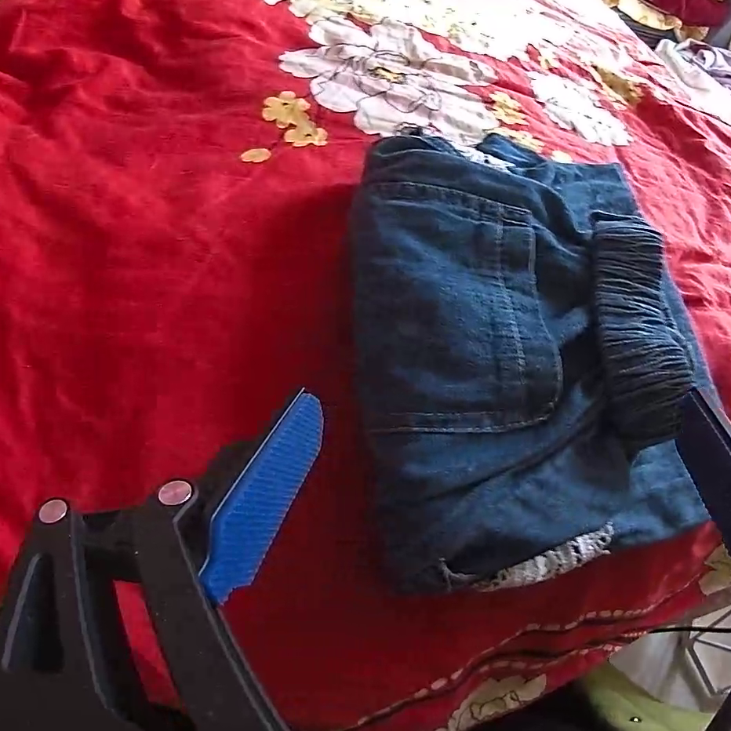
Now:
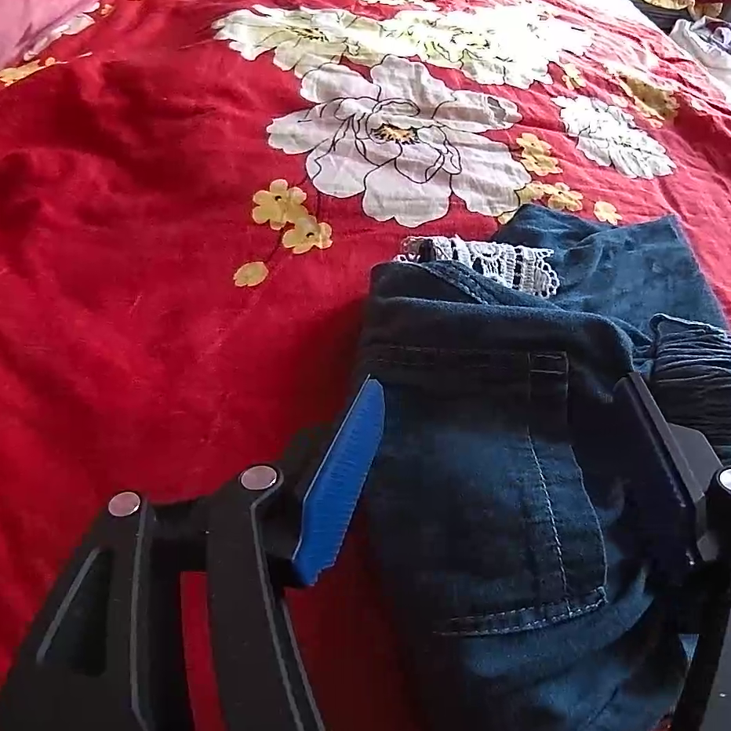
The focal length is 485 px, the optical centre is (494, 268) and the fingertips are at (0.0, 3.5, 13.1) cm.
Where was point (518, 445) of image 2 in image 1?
[489, 273]
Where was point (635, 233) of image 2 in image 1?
[584, 169]
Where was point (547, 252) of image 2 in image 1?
[508, 163]
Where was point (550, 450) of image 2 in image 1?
[515, 281]
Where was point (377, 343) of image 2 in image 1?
[376, 182]
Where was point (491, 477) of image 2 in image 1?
[465, 292]
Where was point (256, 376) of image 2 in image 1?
[252, 223]
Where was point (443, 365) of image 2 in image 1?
[431, 196]
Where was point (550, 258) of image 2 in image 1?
[511, 167]
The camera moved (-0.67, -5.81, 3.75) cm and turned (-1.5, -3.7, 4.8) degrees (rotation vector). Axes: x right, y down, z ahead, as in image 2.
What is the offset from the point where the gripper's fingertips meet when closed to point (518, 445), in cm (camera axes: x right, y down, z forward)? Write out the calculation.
Match in image 1: (489, 273)
Lens distortion: small
With the camera's turn undone = (489, 273) rotated by (1.5, 3.7, -4.8) degrees = (520, 259)
Parallax in y = 259 - 445 = -186 px
Pixels from centre = 259 - 268 = -9 px
Depth = (focal length * move down - pixels from centre * move ahead) / parallax = (485 * (-5.81) - (-9) * 3.75) / (-186) = (-2817.85 - (-33.75)) / (-186) = -2784.1 / (-186) = 15.0 cm
Right of the camera ≈ 0.8 cm
Down from the camera ≈ 5.8 cm
Offset = (right, down, depth) - fingertips = (0.8, 5.8, 15.0) - (0.0, 3.5, 13.1) = (0.8, 2.3, 1.9) cm
Is that point where the fingertips would close? no
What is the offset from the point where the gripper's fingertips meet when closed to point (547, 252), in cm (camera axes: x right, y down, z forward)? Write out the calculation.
Match in image 1: (508, 163)
Lens distortion: small
With the camera's turn undone = (508, 163) rotated by (1.5, 3.7, -4.8) degrees = (530, 147)
Parallax in y = 147 - 252 = -105 px
Pixels from centre = 147 - 268 = -121 px
Depth = (focal length * move down - pixels from centre * move ahead) / parallax = (485 * (-5.81) - (-121) * 3.75) / (-105) = (-2817.85 - (-453.75)) / (-105) = -2364.1 / (-105) = 22.5 cm
Right of the camera = (x - centre x) * depth / focal length = (547 - 494) * 22.5 / 485 = 2.5 cm
Down from the camera = (y - centre y) * depth / focal length = (252 - 268) * 22.5 / 485 = -0.7 cm
Offset = (right, down, depth) - fingertips = (2.5, -0.7, 22.5) - (0.0, 3.5, 13.1) = (2.5, -4.2, 9.4) cm
Is that point where the fingertips would close? no
